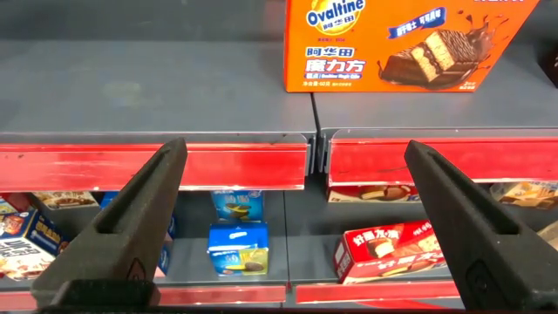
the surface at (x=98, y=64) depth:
270 mm
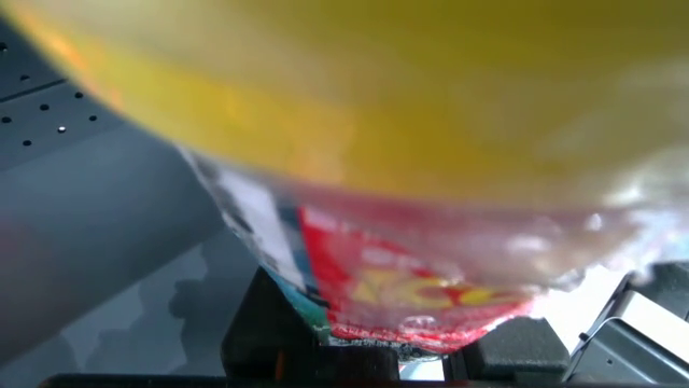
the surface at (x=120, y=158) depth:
273 mm
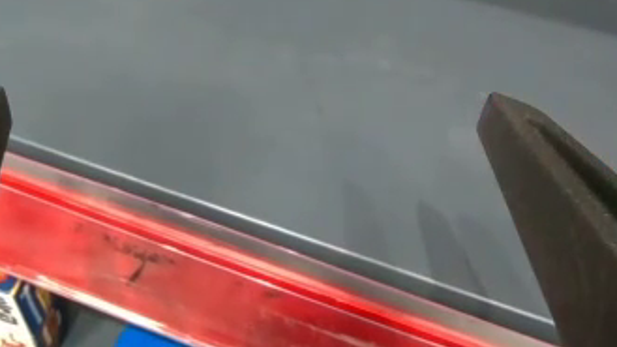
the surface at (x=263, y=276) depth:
197 mm
